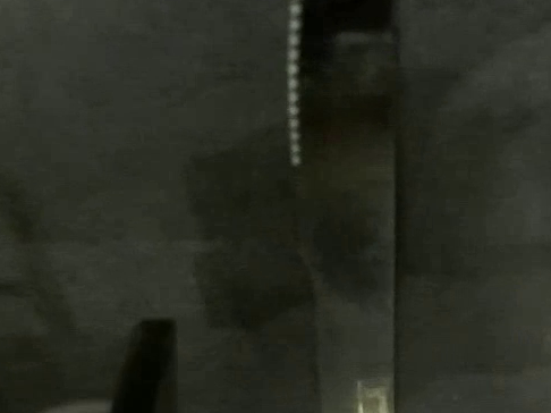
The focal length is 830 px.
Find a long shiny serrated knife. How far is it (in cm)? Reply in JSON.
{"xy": [344, 16], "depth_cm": 13.1}
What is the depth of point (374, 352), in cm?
18.0
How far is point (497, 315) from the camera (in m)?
0.17
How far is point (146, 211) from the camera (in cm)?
15.7
